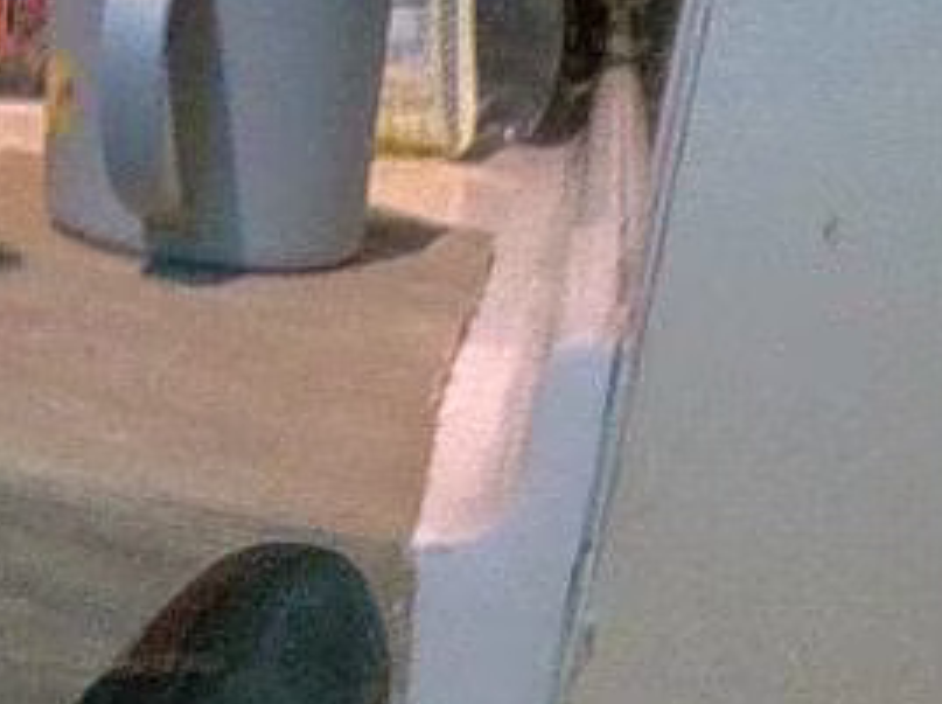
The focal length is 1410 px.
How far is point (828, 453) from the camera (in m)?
0.203
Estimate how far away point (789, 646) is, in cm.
21.6
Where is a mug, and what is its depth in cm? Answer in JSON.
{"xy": [218, 29], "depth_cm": 29.9}
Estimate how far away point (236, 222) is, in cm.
32.0
